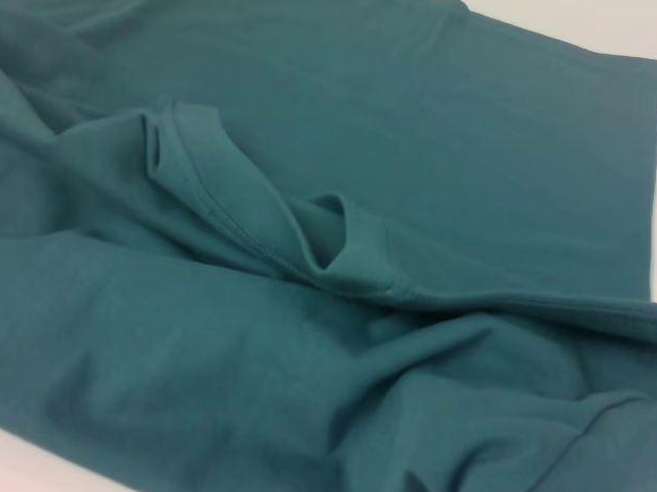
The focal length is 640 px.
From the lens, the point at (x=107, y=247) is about 286 millimeters away.
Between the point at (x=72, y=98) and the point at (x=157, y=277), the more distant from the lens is the point at (x=72, y=98).
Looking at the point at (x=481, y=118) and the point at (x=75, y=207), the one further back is the point at (x=481, y=118).
